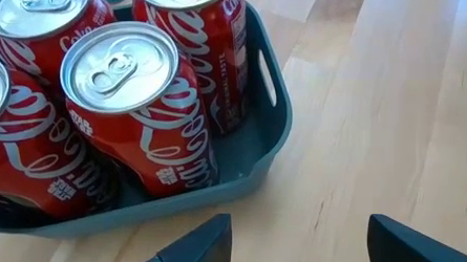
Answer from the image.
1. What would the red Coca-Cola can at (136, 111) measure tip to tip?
101 mm.
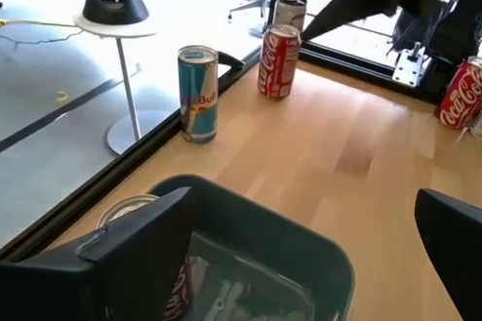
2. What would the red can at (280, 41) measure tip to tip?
126 mm.
